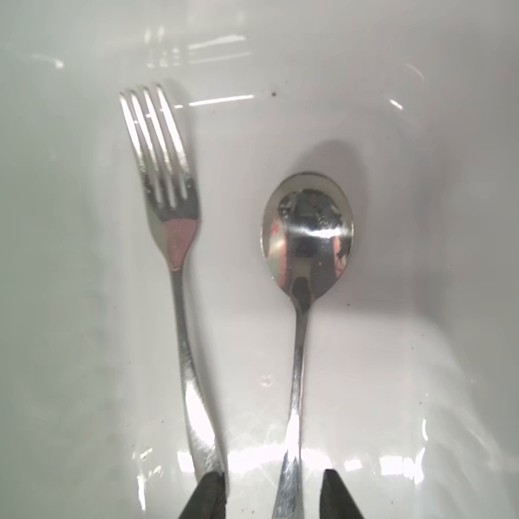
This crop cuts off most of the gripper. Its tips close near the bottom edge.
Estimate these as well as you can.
Is the white tray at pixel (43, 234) less than 6 centimeters from the gripper's fingertips?
Answer:
no
gripper axis vs the fork: inside 5 centimeters?
Answer:
no
Compute the x-y correction (tool frame, no approach) needed to point the gripper at the spoon. [centimeters] Use signs: + is right and up.
Answer:
(1.4, 4.9)
Along the tool's pointing axis, how far past the tip is the fork? [centimeters]
Answer:
9.1
